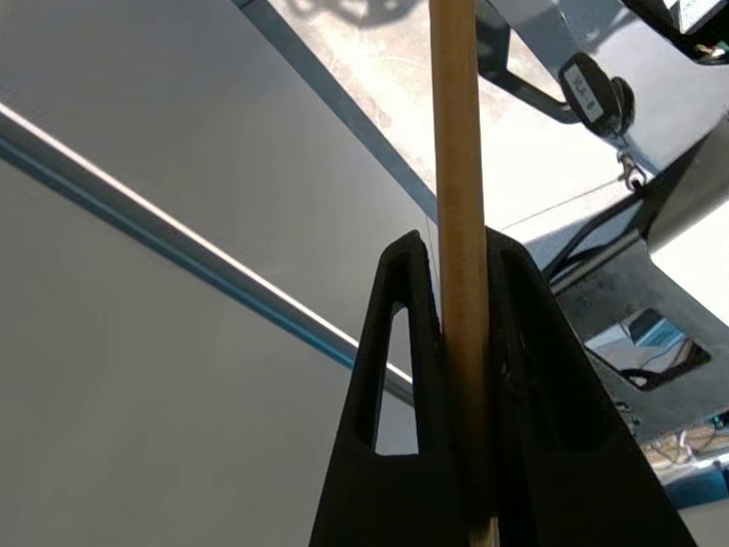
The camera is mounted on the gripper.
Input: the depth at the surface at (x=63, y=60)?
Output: Looks like 46.3 centimetres.
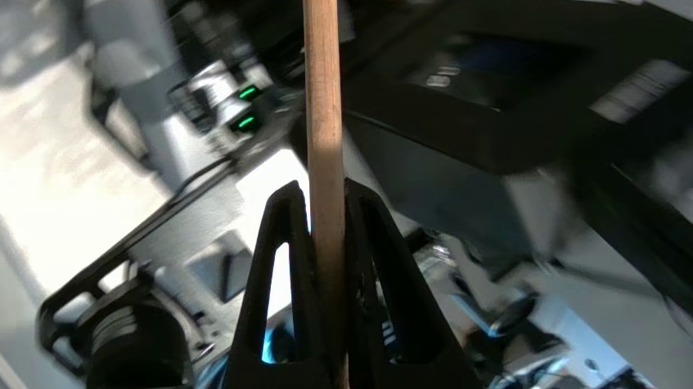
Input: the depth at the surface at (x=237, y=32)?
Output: Looks like 67.0 centimetres.
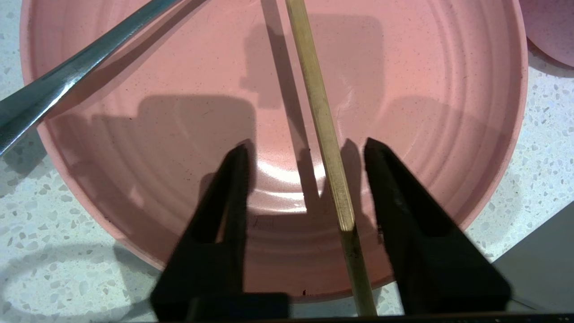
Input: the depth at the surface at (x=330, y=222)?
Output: Looks like 14.2 centimetres.
